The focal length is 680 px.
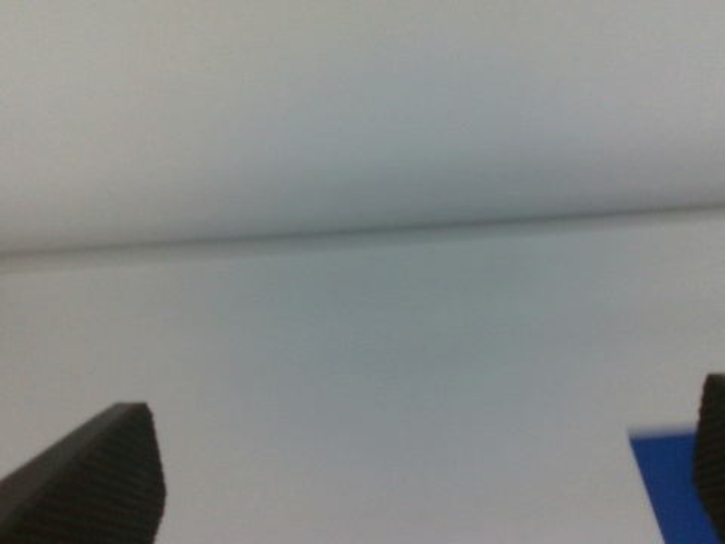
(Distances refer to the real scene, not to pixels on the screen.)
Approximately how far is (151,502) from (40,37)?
0.523m

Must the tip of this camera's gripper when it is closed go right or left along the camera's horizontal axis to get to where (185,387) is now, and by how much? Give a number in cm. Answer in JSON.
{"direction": "left", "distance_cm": 14.8}

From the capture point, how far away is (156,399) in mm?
533

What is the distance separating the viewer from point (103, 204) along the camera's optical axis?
2.137 ft

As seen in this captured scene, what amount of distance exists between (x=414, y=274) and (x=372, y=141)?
12.6 cm

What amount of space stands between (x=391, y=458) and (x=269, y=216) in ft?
0.962

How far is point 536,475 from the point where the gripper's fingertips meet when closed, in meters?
0.371

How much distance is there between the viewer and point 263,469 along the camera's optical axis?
1.574ft

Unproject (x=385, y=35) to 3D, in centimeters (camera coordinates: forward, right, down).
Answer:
(54.1, 1.9, -18.7)

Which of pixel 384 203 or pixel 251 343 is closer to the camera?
pixel 251 343

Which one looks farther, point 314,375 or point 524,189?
point 524,189

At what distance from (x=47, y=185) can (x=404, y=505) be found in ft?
1.390

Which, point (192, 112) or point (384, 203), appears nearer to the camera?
point (192, 112)

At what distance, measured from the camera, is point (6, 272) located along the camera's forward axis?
0.649 m

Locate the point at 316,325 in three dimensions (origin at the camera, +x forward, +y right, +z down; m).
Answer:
(0.574, -0.038, 0.045)

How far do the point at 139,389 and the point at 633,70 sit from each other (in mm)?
484

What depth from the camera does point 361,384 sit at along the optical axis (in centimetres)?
52.6

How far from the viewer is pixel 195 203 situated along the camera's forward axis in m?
0.658

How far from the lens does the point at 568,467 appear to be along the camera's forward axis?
0.459m

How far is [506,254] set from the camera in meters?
0.617

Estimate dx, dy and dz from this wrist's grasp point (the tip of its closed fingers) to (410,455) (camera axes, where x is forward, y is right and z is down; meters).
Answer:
(0.359, 0.022, 0.099)

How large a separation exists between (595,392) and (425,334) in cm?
14.0

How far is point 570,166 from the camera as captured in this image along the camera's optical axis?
65.1 cm

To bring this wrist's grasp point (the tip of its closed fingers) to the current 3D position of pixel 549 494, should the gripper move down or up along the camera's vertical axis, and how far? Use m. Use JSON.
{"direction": "down", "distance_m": 0.118}

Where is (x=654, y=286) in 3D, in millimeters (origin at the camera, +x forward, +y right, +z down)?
(586, 256, 13)
